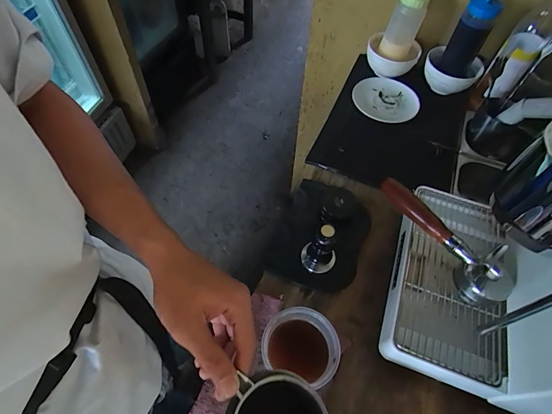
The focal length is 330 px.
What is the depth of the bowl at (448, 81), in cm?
82.5
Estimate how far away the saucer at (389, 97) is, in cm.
79.2
